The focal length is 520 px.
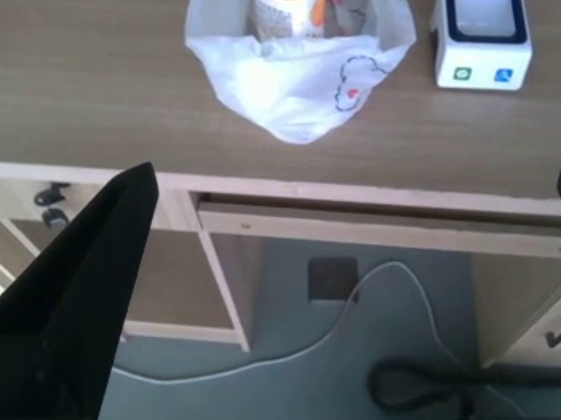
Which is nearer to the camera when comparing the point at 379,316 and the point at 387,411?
the point at 387,411

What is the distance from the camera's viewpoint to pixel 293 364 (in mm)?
1149

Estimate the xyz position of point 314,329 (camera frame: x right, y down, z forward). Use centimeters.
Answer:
(7.4, 26.7, 118.6)

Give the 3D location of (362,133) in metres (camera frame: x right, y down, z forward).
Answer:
(0.087, -0.081, 0.567)

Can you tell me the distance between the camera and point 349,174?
53.7 centimetres

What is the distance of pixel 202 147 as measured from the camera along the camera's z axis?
0.564 meters

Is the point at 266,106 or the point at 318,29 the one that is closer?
the point at 266,106

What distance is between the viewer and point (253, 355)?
1165 millimetres

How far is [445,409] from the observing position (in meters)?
1.084

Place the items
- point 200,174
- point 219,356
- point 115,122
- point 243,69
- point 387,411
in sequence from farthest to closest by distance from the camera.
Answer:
point 219,356, point 387,411, point 115,122, point 200,174, point 243,69

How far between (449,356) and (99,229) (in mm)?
1152

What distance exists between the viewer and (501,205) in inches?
20.68

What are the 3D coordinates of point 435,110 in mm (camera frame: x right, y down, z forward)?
(170, -108, 581)

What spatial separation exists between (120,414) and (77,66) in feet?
2.519

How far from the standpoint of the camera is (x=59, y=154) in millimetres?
566

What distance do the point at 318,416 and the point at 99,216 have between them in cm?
107.7

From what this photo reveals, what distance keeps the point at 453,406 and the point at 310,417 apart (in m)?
0.293

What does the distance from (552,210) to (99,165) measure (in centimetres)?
46.1

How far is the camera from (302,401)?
3.638 feet

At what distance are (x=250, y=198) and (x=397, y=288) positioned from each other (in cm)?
68.6

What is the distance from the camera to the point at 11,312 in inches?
3.39

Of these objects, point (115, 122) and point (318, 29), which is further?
point (115, 122)

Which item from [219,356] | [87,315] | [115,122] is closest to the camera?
[87,315]
